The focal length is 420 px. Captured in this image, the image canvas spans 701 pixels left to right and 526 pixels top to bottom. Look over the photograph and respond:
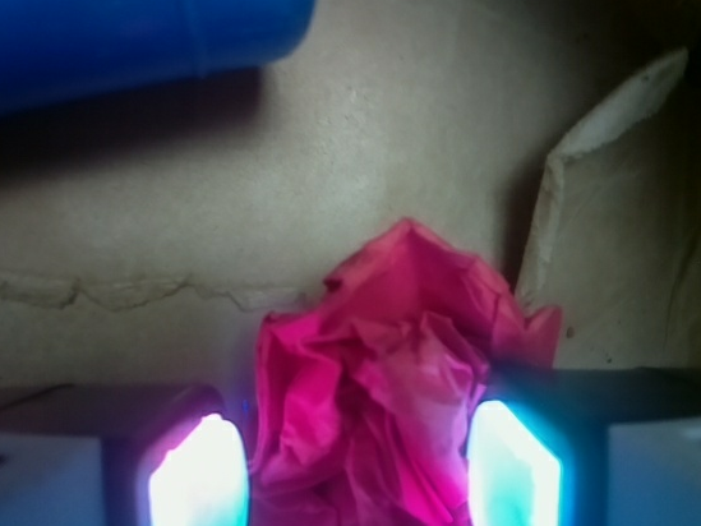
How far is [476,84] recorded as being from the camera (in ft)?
0.275

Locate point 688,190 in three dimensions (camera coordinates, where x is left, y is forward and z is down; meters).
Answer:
(-0.082, 0.098, -0.017)

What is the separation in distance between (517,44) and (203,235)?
7.4 cm

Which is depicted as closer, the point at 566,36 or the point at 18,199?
the point at 18,199

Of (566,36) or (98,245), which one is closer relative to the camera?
(98,245)

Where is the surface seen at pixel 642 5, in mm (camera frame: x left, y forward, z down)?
(-68, 92, -60)

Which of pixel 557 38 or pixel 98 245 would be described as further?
pixel 557 38

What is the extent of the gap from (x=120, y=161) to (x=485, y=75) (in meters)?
0.070

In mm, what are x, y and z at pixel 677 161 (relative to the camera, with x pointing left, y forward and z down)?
(-78, 97, -24)

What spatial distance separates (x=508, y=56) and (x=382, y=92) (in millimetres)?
30

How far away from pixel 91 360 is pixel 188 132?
4.0cm

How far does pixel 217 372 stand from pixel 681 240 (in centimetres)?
10.9

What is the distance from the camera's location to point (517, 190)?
0.088 metres

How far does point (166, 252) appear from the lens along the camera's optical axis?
68 mm

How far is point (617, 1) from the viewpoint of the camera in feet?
0.304

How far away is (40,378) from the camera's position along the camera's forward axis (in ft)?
0.205

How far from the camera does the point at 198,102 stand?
68 mm

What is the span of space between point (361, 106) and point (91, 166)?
4.7cm

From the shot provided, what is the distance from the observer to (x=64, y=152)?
0.204 feet

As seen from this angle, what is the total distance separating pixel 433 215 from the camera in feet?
0.271

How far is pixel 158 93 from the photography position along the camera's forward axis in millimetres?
66
